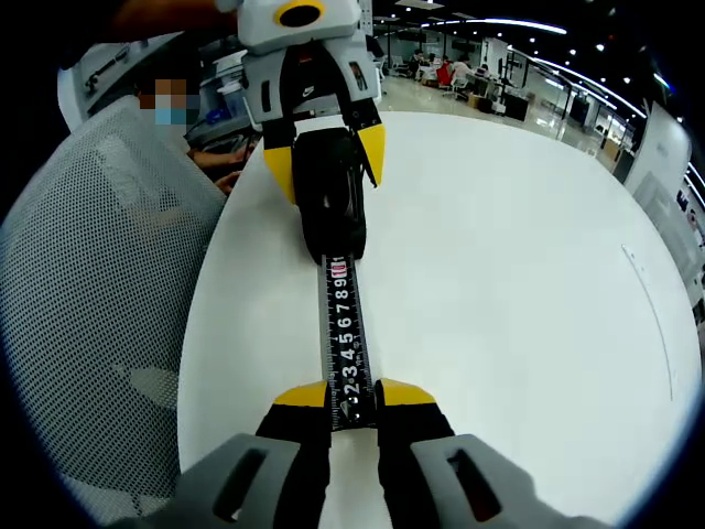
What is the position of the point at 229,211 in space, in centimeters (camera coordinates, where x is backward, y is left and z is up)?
(-23.0, 14.2, 7.0)

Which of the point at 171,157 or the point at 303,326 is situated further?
the point at 171,157

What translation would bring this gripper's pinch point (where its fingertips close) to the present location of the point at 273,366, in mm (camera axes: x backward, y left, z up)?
(-6, 55, 3)

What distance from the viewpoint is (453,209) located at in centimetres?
21.1

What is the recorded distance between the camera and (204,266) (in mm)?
183

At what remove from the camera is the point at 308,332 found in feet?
0.474

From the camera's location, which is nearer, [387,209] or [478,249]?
[478,249]

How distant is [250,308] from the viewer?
15.7cm

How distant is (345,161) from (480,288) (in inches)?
5.15

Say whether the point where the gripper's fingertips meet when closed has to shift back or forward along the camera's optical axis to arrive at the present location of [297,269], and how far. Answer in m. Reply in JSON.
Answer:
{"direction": "forward", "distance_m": 0.050}

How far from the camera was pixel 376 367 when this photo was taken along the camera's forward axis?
129 mm

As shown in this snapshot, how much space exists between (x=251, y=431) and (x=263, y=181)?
0.267 m

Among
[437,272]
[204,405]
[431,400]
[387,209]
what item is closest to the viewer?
[431,400]

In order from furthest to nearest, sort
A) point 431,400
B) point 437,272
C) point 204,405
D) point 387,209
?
point 387,209 → point 437,272 → point 204,405 → point 431,400

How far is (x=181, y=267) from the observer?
0.608 feet

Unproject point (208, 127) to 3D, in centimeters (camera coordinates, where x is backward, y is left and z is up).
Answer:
(-76.1, 67.7, 67.2)

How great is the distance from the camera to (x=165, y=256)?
169 millimetres

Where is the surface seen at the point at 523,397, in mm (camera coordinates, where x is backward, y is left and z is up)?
(-106, -110, -81)

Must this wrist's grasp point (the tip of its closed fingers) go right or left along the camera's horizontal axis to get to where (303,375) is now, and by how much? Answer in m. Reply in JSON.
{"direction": "left", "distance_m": 0.035}

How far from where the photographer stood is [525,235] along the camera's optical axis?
0.189 meters

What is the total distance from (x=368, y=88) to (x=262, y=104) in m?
0.076

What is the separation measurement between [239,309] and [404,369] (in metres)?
0.122

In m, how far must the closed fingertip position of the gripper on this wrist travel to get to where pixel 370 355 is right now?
0.016

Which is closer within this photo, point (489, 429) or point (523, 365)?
point (489, 429)

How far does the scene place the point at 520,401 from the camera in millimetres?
104

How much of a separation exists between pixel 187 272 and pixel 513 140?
61.9 cm

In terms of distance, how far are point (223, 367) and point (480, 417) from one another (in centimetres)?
16.7
